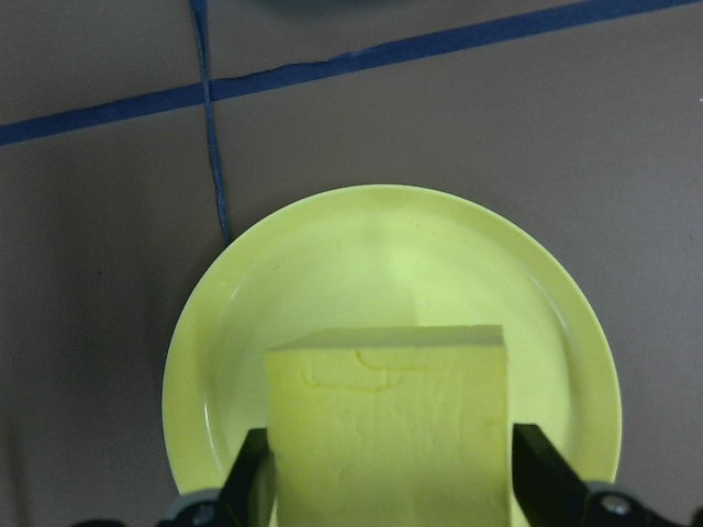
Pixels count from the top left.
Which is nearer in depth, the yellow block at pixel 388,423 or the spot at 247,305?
yellow block at pixel 388,423

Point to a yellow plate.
219,328

